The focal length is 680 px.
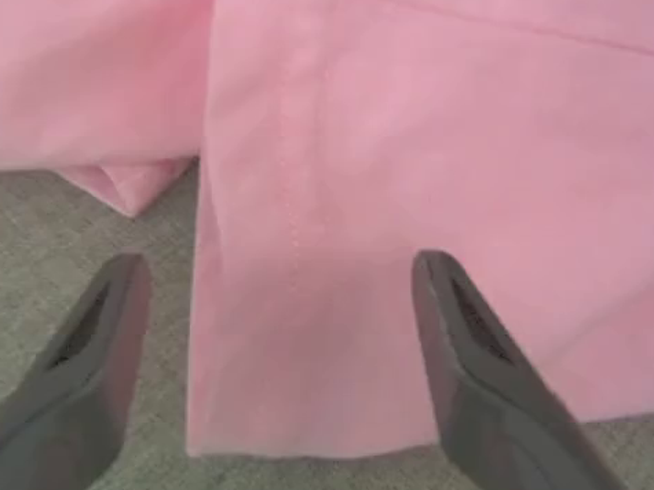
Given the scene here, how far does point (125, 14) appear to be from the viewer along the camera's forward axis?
0.420ft

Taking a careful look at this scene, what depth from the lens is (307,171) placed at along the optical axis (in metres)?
0.130

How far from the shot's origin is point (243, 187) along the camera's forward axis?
12.7cm

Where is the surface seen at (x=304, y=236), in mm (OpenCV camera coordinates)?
(-4, -2, 130)

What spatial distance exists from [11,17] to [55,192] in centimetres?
4.1

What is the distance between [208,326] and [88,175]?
0.049 m

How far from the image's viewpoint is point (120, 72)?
132 millimetres

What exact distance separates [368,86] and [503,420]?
0.248 feet

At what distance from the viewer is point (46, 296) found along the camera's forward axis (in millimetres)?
141

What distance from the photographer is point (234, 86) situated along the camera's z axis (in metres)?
0.124

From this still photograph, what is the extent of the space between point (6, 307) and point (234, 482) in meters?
0.058

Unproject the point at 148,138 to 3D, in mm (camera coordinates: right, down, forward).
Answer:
(-37, -22, 138)

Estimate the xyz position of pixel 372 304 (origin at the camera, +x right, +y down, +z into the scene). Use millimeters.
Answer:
(9, 11, 133)

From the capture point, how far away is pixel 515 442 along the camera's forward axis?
75 mm

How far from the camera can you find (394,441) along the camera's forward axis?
139mm

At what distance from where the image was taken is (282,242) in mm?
129
